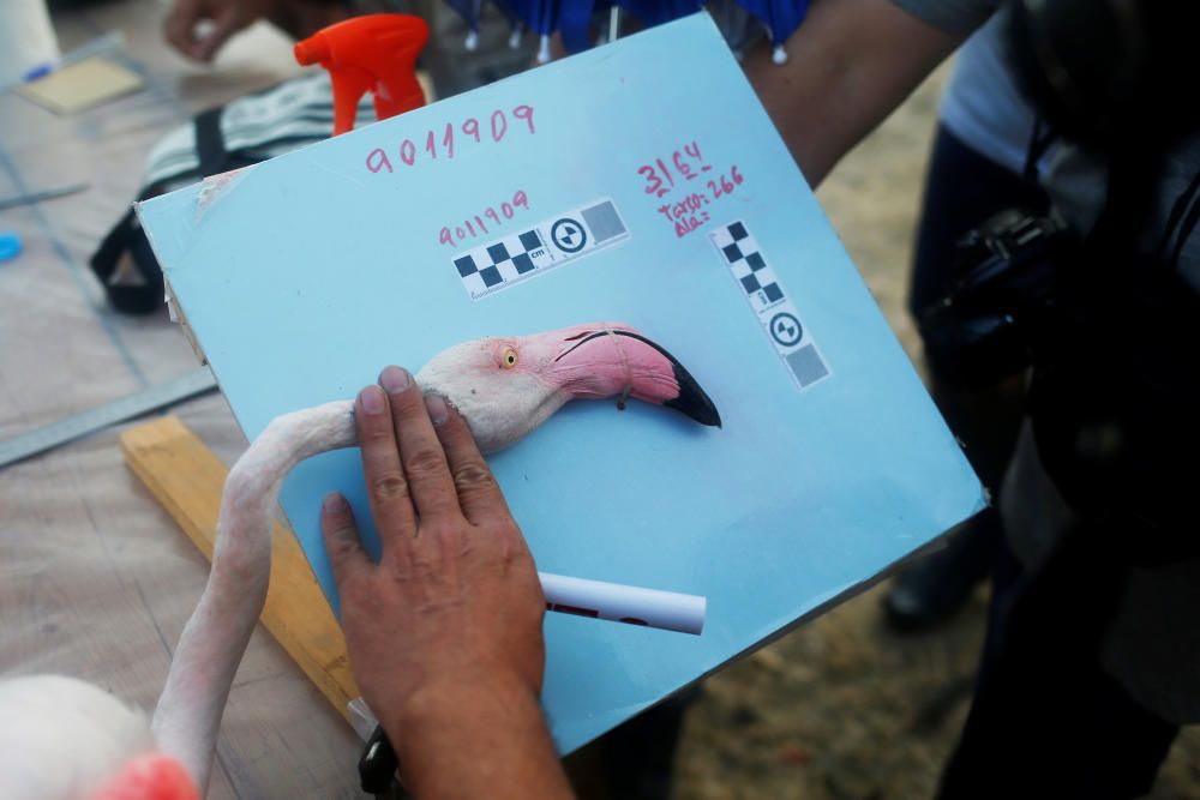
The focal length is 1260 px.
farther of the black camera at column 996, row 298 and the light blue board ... The black camera.
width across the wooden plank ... 5.2 cm.
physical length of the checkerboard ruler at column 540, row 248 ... 10.2 cm.
